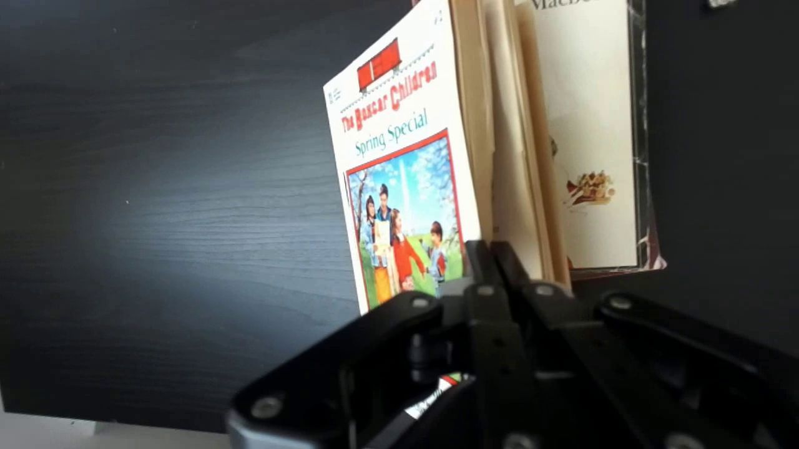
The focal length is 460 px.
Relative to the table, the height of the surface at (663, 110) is 0 millimetres.
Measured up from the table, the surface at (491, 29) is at 102 millimetres.
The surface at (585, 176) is 28 millimetres above the table.
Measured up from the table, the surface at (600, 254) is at 27 millimetres.
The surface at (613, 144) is 28 millimetres above the table.
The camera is 282 millimetres above the table.
